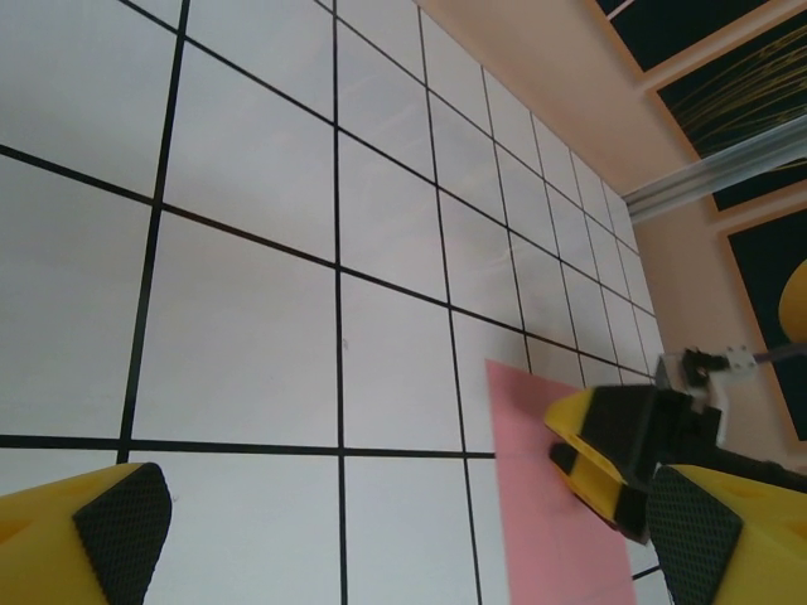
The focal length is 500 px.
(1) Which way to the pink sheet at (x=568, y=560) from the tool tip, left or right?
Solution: The pink sheet at (x=568, y=560)? right.
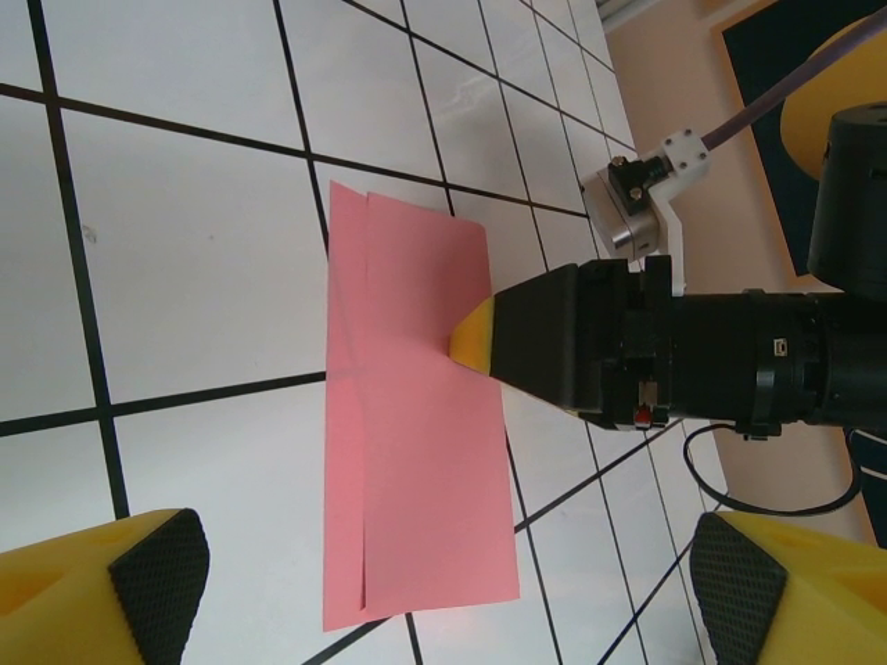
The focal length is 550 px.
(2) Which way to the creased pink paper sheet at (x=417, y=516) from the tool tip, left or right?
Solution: The creased pink paper sheet at (x=417, y=516)? left.
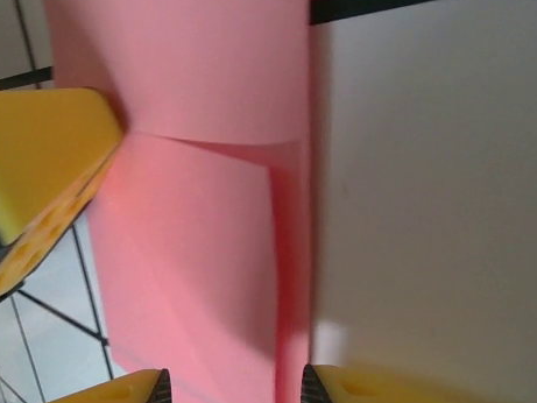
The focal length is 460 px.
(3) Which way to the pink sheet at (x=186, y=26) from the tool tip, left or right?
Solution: The pink sheet at (x=186, y=26)? left.
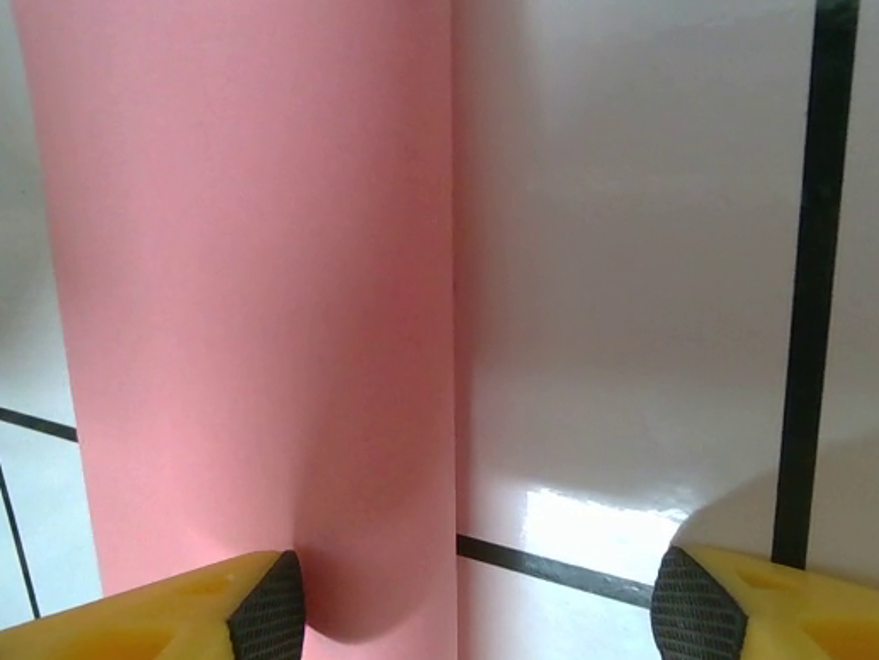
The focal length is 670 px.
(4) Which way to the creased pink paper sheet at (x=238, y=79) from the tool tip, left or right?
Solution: The creased pink paper sheet at (x=238, y=79)? left.
